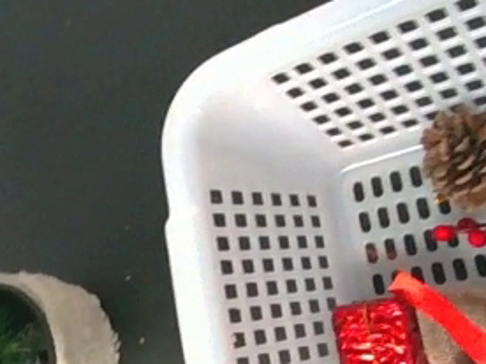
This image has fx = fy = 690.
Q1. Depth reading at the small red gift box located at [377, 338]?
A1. 31.2cm

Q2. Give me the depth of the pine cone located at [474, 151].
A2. 30.7cm

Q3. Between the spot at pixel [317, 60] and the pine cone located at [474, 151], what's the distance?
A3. 7.8cm

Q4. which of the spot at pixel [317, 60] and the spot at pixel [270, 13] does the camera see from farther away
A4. the spot at pixel [270, 13]

